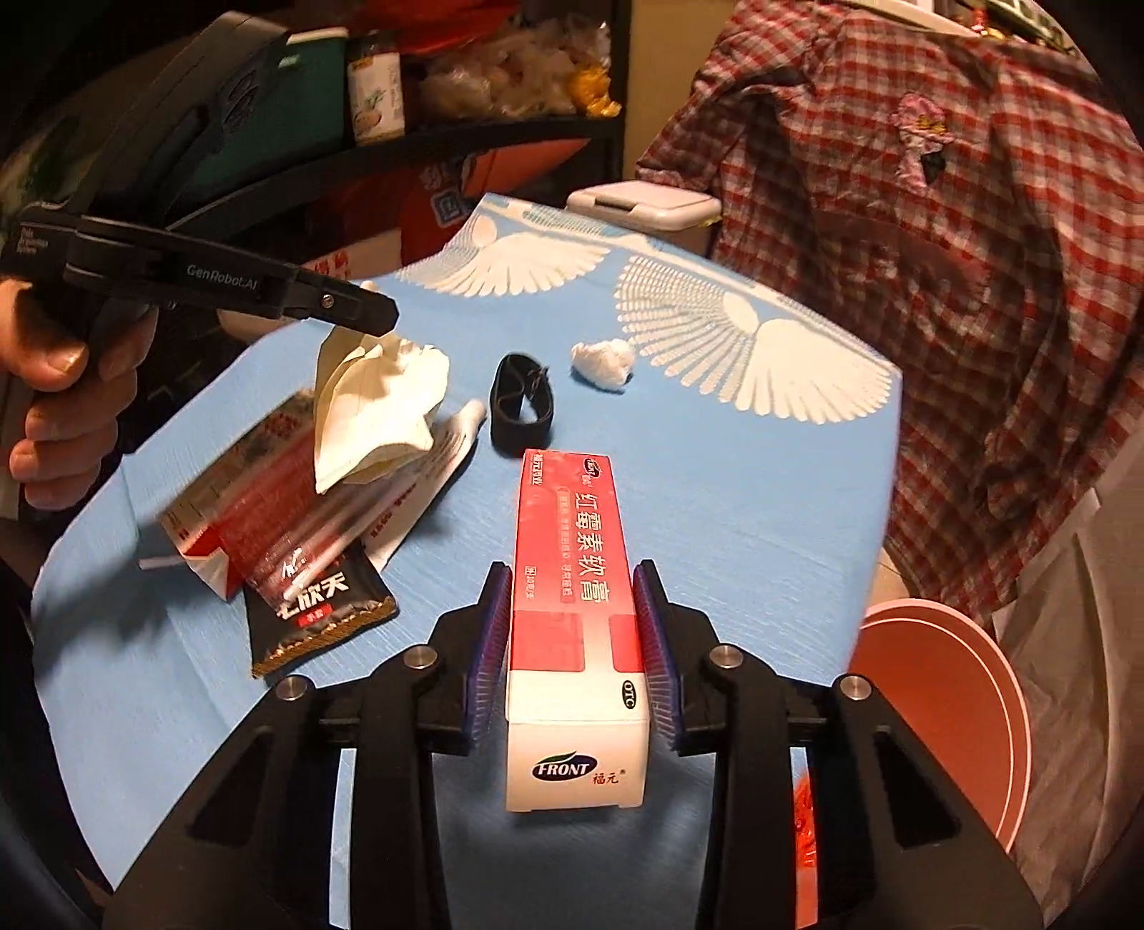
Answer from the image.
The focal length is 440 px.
If sunlight bounced off a mirror at the black snack sachet seen at (351, 599) and landed on the white tissue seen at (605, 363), which way in the frame would the reflected light travel, right or left?
(1) left (2) right
(2) right
Suppose I rotate this shot 90° clockwise to make it portrait. Will the white tissue sit lower or higher in the frame than the black snack sachet seen at (351, 599)?
(1) higher (2) lower
(2) lower
In a re-render with exponential distance fog, which would show weaker contrast, the white tissue or the black snack sachet seen at (351, 599)?
(1) the white tissue (2) the black snack sachet
(1) the white tissue
